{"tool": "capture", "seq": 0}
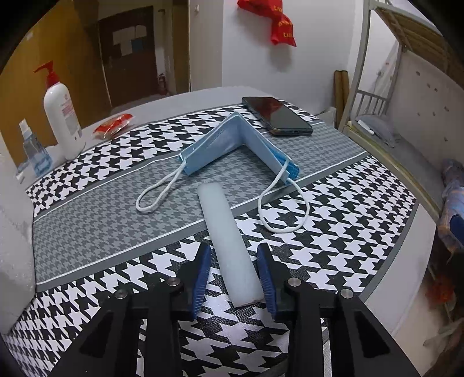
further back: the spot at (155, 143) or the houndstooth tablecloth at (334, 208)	the spot at (155, 143)
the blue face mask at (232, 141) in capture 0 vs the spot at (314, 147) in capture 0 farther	the spot at (314, 147) in capture 0
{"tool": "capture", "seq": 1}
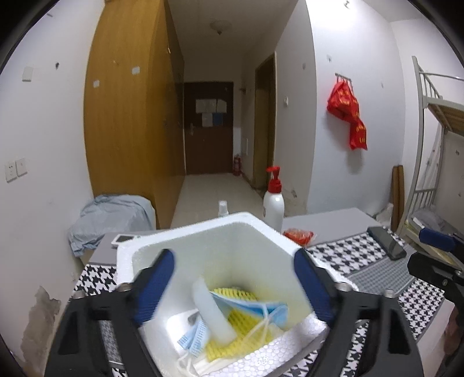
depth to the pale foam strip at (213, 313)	193 mm
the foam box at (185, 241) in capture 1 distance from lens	197 mm
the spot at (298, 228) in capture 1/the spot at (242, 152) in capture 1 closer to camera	the spot at (298, 228) in capture 1
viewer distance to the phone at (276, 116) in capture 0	270 mm
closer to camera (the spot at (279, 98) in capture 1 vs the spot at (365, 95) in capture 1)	the spot at (365, 95) in capture 1
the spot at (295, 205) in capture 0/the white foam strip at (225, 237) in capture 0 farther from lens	the spot at (295, 205) in capture 0
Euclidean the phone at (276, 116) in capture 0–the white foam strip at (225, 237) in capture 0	234 mm
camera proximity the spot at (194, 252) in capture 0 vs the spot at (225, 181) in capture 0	the spot at (194, 252) in capture 0
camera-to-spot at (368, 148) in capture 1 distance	1358 mm
